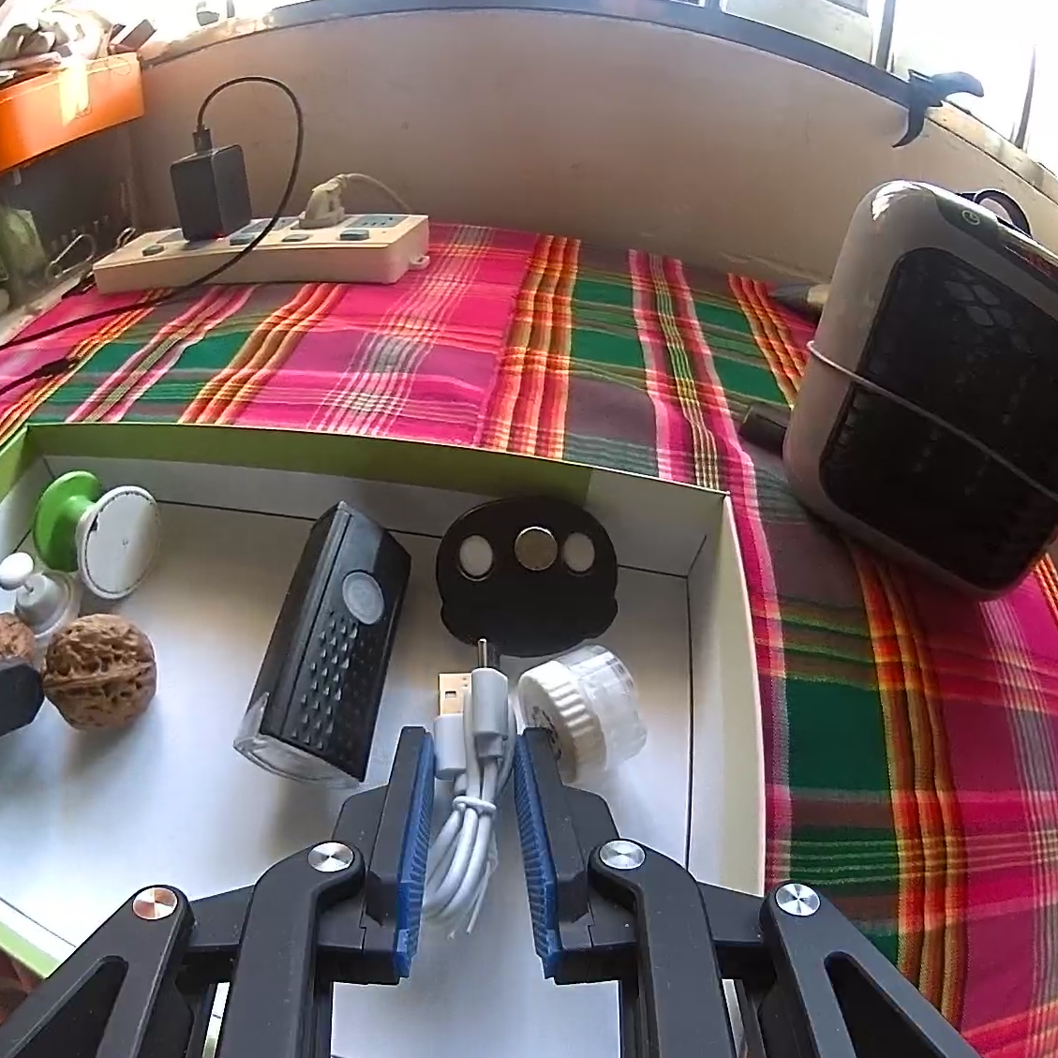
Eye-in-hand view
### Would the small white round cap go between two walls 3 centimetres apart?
yep

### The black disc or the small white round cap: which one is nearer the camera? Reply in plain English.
Of the black disc and the small white round cap, the lower depth value goes to the small white round cap.

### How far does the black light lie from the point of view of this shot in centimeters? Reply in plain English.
Seen from the camera, the black light lies at a depth of 12.2 centimetres.

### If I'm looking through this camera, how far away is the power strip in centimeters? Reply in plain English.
The camera is separated from the power strip by 29.4 centimetres.

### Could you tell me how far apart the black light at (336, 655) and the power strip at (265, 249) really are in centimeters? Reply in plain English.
The straight-line distance between the black light and the power strip is 30.2 centimetres.

